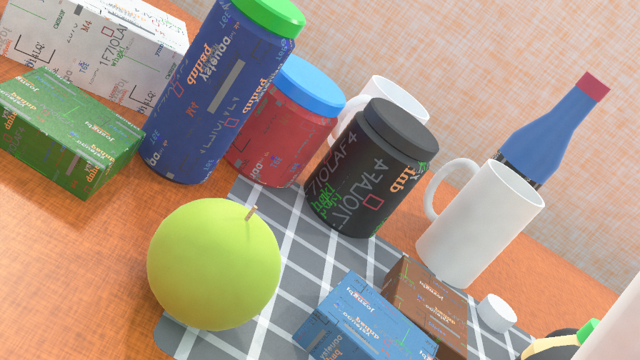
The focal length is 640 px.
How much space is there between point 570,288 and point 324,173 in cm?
45.4

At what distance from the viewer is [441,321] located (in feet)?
1.644

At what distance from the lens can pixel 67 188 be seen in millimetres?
407

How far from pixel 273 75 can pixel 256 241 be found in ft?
0.499

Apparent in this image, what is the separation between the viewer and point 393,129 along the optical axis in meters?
0.539

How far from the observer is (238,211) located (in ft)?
1.202

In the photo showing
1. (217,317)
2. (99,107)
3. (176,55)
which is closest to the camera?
(217,317)

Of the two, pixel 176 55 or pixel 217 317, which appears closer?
pixel 217 317

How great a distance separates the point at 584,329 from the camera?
0.408 m

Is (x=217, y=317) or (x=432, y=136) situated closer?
(x=217, y=317)

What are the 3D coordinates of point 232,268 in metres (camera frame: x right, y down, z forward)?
(-0.046, 0.047, 0.342)

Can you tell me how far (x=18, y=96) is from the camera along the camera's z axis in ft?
1.339

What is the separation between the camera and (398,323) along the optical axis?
45.8cm

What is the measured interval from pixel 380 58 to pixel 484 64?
0.153 meters

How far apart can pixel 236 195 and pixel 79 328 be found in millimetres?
216

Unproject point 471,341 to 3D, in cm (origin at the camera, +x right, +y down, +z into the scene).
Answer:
(13.4, 14.3, 57.1)

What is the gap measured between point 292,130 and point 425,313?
0.596 feet

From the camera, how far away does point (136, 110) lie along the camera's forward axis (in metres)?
0.539

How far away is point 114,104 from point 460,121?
0.596 m

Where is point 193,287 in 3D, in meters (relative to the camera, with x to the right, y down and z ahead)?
(-0.067, 0.057, 0.340)

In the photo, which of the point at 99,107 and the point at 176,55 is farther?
the point at 176,55

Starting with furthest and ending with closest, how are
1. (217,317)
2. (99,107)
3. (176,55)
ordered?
(176,55) → (99,107) → (217,317)

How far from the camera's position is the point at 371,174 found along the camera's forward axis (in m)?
0.551
